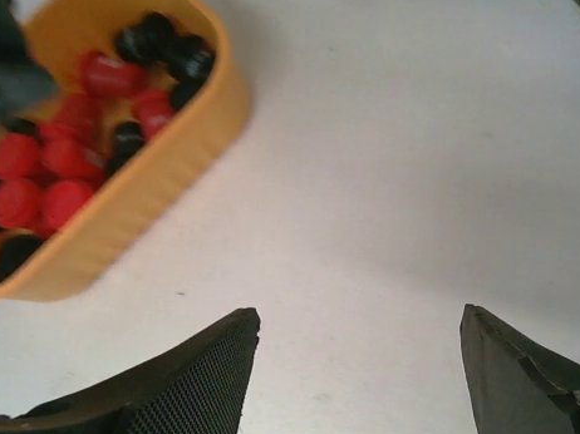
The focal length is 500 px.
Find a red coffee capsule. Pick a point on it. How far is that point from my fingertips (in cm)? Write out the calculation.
Where the fingertips would meet: at (340, 322), depth: about 14.9 cm
Red coffee capsule: at (108, 77), depth: about 36.2 cm
Ahead = object depth - fingertip depth = 36.2 - 14.9 = 21.3 cm
Right of the fingertips: about -18.0 cm
Down from the fingertips: about -15.6 cm
Distance = sqrt(ahead^2 + right^2 + down^2) = sqrt(21.3^2 + (-18.0)^2 + (-15.6)^2) = 32.0 cm
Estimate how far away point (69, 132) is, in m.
0.35
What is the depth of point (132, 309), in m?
0.34
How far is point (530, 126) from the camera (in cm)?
31.9
